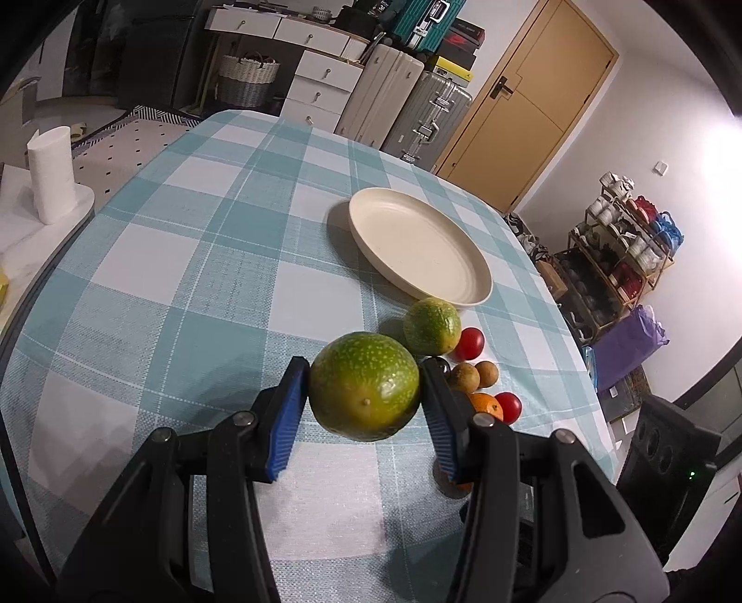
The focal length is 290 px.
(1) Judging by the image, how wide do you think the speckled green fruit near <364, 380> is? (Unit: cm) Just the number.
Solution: 4.3
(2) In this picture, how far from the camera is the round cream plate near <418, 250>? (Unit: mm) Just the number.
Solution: 344
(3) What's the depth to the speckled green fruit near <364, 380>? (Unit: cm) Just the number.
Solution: 10.1
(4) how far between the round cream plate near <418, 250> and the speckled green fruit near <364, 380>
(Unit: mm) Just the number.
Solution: 265
